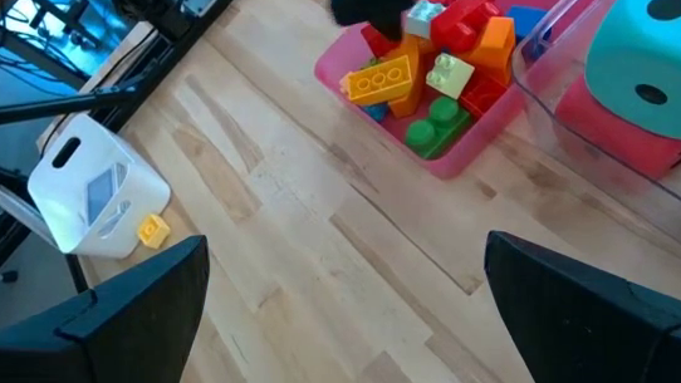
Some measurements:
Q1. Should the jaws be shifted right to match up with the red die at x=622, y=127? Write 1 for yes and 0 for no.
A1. 1

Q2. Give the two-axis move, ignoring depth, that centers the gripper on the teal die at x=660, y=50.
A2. Adjust 6.4 inches to the right and 1.9 inches up.

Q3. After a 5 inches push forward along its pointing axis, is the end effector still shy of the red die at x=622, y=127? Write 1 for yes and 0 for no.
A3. 1

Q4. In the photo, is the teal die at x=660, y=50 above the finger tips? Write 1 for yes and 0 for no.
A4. 1.

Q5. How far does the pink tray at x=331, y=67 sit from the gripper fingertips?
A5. Looks like 14.7 inches.

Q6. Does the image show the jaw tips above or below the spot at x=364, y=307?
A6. The jaw tips appear above the spot at x=364, y=307 in the image.

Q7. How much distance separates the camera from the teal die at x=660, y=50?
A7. The camera is 8.1 inches from the teal die at x=660, y=50.

